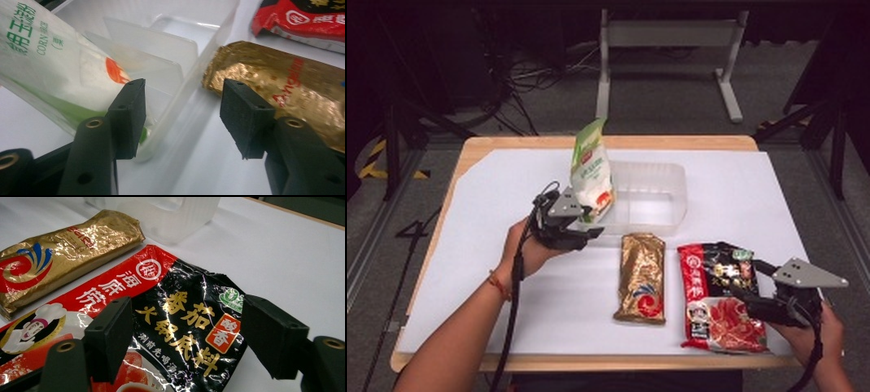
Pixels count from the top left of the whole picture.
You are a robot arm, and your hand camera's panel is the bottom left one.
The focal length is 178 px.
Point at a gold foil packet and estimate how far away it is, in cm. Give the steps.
Location: (69, 249)
Endpoints: (49, 232), (76, 278)
Span in the image = sqrt((76 - 49)^2 + (278 - 232)^2) = 53 px
True span ≈ 6.2 cm
Depth = focal length * true span / span in the image = 178 * 6.2 / 53 = 20.8 cm
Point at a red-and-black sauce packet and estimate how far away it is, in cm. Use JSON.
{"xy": [179, 307], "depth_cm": 15.5}
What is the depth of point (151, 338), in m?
0.136
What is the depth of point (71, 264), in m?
0.186
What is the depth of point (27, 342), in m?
0.113
